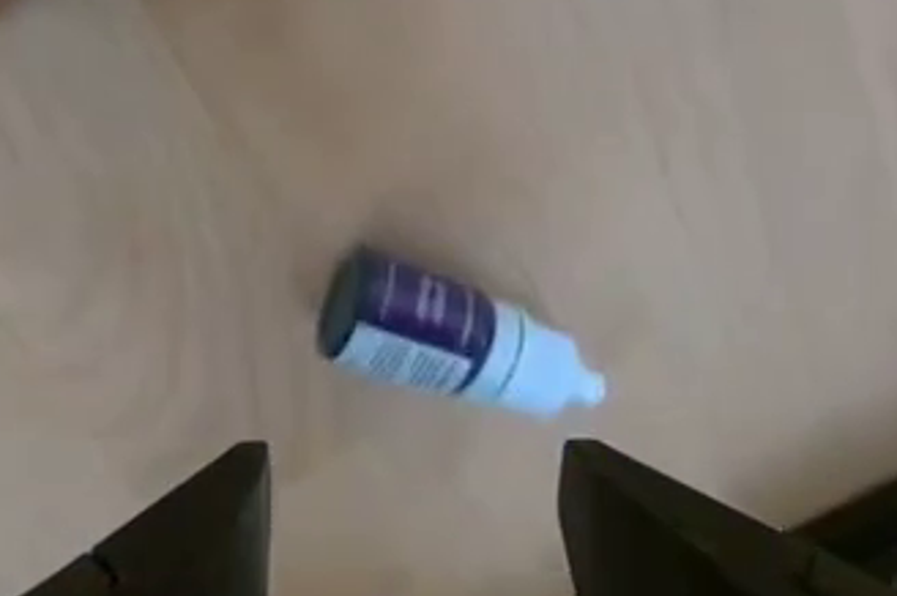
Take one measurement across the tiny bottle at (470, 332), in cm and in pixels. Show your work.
Physical span ~ 1.7 cm
Edge pixels: (449, 391), (484, 293)
Span in pixels = sqrt((484 - 449)**2 + (391 - 293)**2) = 104 px
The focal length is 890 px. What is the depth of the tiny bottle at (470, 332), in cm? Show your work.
Depth = focal length * physical span / span in pixels = 890 * 1.7 / 104 = 14.5 cm
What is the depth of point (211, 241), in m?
0.14
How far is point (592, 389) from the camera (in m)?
0.16
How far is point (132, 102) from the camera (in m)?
0.14
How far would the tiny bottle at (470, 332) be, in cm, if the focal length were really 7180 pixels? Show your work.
Depth = focal length * physical span / span in pixels = 7180 * 1.7 / 104 = 117.4 cm
